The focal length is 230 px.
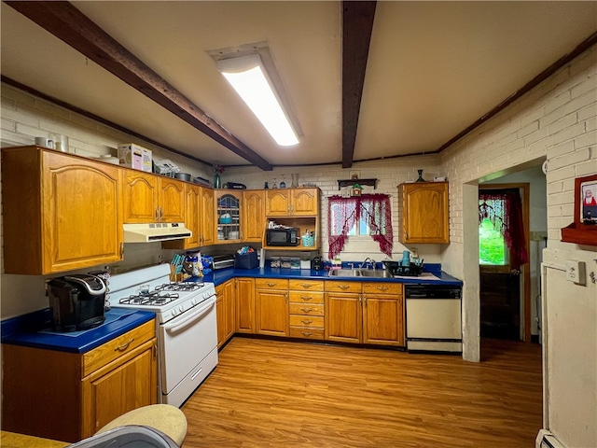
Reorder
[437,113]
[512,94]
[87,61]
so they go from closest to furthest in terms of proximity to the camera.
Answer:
[87,61], [512,94], [437,113]

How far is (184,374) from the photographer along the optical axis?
1958mm

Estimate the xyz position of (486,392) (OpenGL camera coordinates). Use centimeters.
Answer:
(169, -152, -204)

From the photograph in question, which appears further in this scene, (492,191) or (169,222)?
(492,191)

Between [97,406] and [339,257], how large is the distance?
2803mm

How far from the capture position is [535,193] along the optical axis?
2834mm

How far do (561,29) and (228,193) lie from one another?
3.22 metres

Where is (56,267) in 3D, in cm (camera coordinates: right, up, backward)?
(-152, -27, -143)

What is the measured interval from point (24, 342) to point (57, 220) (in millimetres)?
743

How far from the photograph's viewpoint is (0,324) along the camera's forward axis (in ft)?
4.58

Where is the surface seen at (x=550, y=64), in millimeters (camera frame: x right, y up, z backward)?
(1479, 932, -1331)

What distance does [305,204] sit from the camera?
3230mm

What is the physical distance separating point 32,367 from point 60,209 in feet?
3.14

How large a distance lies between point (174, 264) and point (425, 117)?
9.99 feet

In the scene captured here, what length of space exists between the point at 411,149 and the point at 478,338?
2312 mm

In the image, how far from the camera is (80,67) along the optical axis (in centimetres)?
135

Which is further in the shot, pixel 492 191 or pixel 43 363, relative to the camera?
pixel 492 191

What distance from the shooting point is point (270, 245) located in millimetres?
3320

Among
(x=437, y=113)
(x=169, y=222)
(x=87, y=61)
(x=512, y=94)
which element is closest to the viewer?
(x=87, y=61)

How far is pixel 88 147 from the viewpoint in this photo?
193cm

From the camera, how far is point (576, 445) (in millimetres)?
1254

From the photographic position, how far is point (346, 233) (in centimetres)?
339

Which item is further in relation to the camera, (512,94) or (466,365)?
(466,365)
